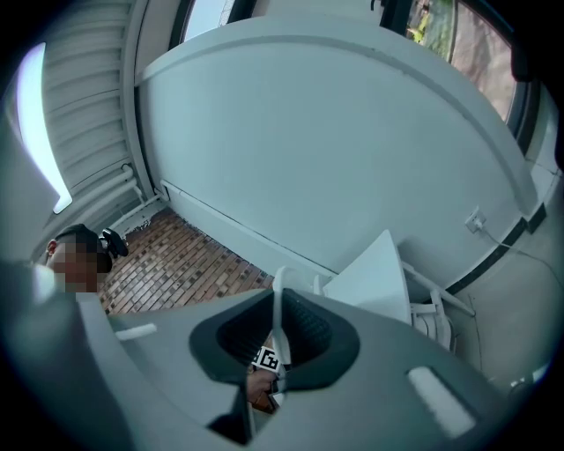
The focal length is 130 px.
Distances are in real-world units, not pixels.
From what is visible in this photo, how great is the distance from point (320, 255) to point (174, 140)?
3.960 ft

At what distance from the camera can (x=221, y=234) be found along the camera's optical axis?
1049 millimetres

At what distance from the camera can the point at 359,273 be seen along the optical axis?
1.420ft

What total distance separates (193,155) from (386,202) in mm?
1023

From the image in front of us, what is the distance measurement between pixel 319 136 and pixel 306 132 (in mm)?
48

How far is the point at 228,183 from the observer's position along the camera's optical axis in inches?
27.15

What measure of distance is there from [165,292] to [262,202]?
0.99m

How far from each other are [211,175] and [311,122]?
0.61 m

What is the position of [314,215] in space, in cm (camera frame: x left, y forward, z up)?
(-15.0, 56.9, 3.8)

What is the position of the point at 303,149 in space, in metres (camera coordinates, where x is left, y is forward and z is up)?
(-0.084, 0.433, 0.266)

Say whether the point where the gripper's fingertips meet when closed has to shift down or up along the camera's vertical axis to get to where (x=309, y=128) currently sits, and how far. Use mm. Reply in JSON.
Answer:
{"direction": "up", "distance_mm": 373}

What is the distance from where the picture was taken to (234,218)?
32.80 inches

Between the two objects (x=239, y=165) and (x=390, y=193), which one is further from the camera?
(x=239, y=165)

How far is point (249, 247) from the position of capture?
94.9cm

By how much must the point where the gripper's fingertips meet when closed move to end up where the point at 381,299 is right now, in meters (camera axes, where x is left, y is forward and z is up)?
(-0.259, 0.152, -0.133)

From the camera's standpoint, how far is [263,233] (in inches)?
31.09

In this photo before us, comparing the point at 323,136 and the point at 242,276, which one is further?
the point at 242,276

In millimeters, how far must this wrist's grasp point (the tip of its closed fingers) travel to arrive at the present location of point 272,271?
955

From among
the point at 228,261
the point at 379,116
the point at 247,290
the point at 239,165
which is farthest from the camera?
the point at 228,261

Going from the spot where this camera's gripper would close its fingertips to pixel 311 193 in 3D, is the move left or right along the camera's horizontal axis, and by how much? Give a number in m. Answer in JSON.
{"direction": "right", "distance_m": 0.134}

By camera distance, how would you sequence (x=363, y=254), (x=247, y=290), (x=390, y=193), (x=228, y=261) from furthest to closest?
(x=228, y=261) > (x=247, y=290) > (x=363, y=254) > (x=390, y=193)

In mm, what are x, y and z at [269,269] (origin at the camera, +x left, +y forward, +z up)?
(83, 1018, -362)

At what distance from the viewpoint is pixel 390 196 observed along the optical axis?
378mm

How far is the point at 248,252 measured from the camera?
1.00 meters

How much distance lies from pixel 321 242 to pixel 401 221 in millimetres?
359

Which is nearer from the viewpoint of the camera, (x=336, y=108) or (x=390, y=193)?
(x=336, y=108)

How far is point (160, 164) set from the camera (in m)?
0.95
